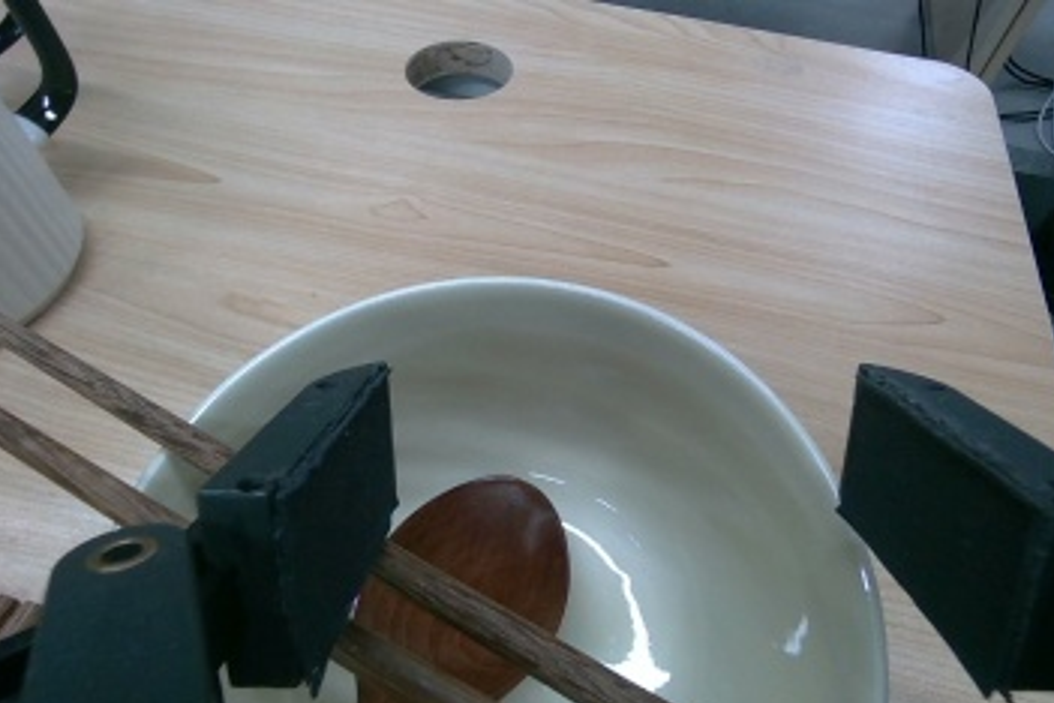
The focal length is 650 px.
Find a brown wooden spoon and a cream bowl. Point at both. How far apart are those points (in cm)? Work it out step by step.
Brown wooden spoon: at (475, 542), depth: about 14.7 cm
Cream bowl: at (680, 377), depth: about 13.4 cm
Gap across the image: about 5.8 cm
Depth gap = 14.7 - 13.4 = 1.3 cm
Distance = sqrt(gap across the image^2 + depth gap^2) = sqrt(5.8^2 + 1.3^2) = 5.9 cm
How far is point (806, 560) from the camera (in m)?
0.114
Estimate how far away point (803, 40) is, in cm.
33.1
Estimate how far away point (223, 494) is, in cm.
6.2
